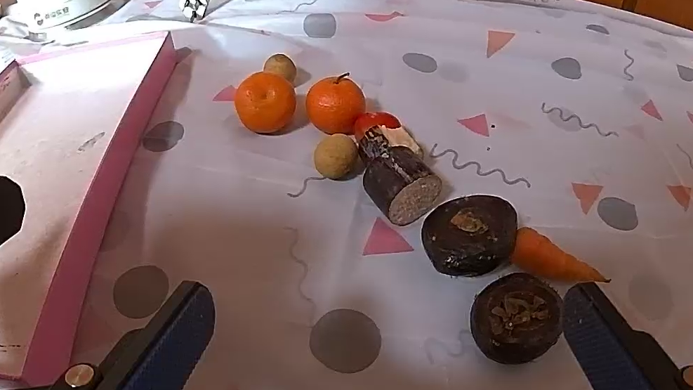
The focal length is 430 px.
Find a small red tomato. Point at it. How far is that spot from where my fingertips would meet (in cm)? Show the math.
Where the fingertips would meet: pixel (390, 275), depth ≈ 12.9 cm
Small red tomato: pixel (367, 120), depth ≈ 27.3 cm
Ahead = object depth − fingertip depth = 27.3 − 12.9 = 14.4 cm
Right of the fingertips ≈ -1.4 cm
Down from the fingertips ≈ -5.9 cm
Total distance = √(ahead² + right² + down²) = √(14.4² + (-1.4)² + (-5.9)²) = 15.6 cm
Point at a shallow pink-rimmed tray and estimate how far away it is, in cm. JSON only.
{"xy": [59, 124], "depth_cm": 27.0}
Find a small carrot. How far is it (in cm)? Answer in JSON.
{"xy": [535, 254], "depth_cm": 20.6}
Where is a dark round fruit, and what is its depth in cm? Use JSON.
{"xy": [515, 314], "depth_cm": 17.2}
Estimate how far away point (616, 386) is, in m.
0.07
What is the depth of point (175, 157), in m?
0.25
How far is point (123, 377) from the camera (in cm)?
6.3
